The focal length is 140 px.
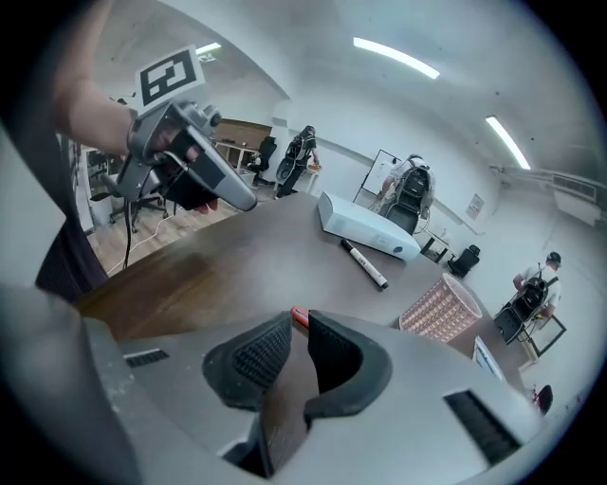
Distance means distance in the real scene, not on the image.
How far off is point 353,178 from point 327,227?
2985mm

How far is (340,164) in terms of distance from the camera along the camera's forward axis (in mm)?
2809

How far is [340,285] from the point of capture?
0.705ft

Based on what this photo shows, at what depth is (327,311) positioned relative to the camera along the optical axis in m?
0.168

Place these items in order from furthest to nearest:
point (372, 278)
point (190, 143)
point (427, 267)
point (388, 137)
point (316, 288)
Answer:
point (388, 137) → point (427, 267) → point (372, 278) → point (316, 288) → point (190, 143)

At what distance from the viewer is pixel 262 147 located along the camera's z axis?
2936mm

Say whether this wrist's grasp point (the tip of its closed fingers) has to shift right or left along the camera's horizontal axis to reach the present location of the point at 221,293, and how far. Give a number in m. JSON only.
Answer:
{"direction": "left", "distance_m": 0.080}

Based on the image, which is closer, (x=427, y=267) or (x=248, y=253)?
(x=248, y=253)

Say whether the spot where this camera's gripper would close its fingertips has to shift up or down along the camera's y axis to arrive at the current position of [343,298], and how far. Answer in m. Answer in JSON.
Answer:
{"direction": "down", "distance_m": 0.032}

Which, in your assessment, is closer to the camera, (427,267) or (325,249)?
(325,249)

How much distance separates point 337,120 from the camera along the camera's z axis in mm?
2430

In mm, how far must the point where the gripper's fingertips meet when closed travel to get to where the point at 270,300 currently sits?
58

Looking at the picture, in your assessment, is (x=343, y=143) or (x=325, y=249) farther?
(x=343, y=143)

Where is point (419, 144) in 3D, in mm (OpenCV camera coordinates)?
(2399, -1962, 2095)

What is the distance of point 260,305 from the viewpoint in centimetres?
14.4

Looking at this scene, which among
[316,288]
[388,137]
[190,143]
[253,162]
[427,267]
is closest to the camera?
[190,143]

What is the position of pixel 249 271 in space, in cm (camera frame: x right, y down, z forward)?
(-6.8, 4.1, 17.8)

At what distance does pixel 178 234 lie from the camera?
111.2 cm

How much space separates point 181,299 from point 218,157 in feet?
0.470

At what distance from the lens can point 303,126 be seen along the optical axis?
2669mm

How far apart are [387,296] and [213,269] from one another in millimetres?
283

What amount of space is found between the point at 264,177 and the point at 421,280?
3757 mm

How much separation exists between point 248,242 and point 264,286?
0.088m

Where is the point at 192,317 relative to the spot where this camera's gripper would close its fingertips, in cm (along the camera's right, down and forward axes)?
(-9.5, 1.9, -0.3)

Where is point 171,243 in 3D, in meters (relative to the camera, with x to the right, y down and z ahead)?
(-0.181, 0.005, 0.156)

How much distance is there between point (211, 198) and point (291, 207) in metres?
0.287

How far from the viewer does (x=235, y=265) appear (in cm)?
17.6
